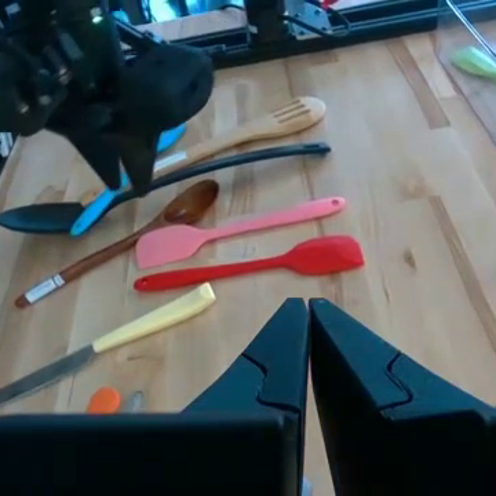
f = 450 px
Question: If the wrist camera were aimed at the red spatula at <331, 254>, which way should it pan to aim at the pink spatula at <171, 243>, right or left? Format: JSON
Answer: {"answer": "left"}

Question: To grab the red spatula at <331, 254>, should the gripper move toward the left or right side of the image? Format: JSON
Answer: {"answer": "right"}

